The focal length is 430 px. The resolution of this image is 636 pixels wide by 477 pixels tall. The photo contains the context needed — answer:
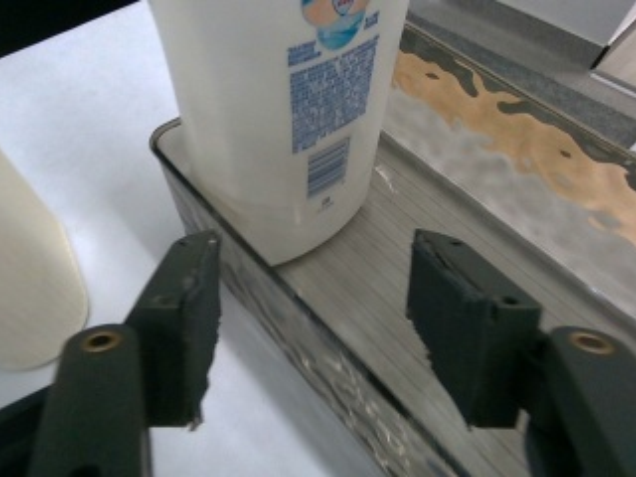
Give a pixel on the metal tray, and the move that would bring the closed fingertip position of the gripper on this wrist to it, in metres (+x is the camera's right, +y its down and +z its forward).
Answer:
(493, 229), offset (0.103, -0.012, 0.147)

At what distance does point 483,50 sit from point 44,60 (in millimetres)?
1464

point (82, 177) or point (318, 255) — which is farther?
point (82, 177)

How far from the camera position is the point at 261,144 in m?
0.16

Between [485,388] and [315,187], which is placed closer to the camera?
[485,388]

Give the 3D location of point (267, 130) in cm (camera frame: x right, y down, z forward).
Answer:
(-1.8, -3.9, 15.3)

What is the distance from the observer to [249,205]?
0.18 m

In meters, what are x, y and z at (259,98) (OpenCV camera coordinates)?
(-0.020, -0.046, 0.141)

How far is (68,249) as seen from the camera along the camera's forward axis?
226 mm

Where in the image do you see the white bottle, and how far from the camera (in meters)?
(289, 110), 0.149 meters

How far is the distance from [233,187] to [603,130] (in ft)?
4.66

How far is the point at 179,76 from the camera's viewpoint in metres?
0.14

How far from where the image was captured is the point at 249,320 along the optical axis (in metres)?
0.22

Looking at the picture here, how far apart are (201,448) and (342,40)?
173 mm

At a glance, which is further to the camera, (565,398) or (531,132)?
(531,132)

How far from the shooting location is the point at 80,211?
0.816 feet

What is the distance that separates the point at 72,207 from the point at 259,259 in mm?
163

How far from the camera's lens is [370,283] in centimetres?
23.5

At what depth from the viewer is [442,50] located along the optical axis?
0.754ft
